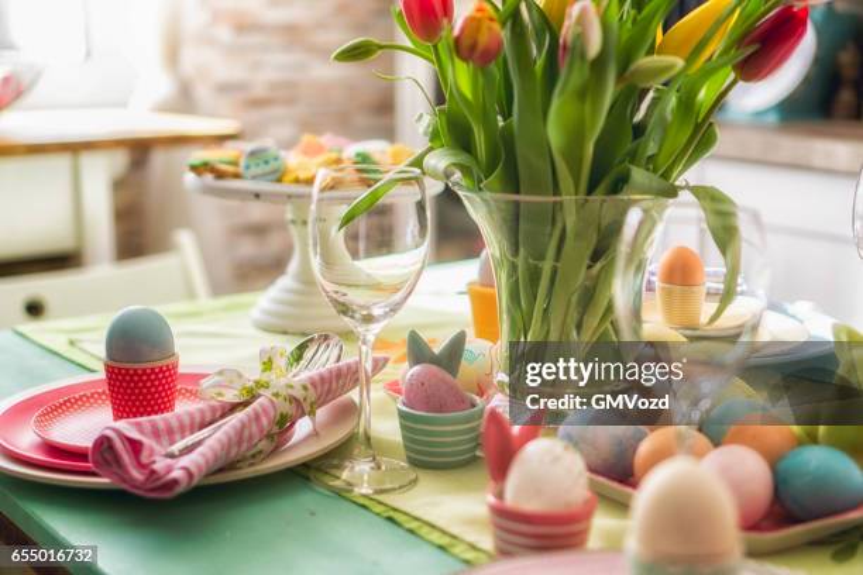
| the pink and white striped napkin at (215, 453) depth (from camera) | 1.16 meters. |
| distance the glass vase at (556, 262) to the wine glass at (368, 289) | 0.14 meters. |
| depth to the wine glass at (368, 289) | 1.21 meters. |
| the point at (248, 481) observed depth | 1.22 meters. |
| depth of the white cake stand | 1.67 meters. |
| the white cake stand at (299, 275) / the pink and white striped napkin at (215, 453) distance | 0.52 meters. |
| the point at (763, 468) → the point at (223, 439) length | 0.36 meters. |
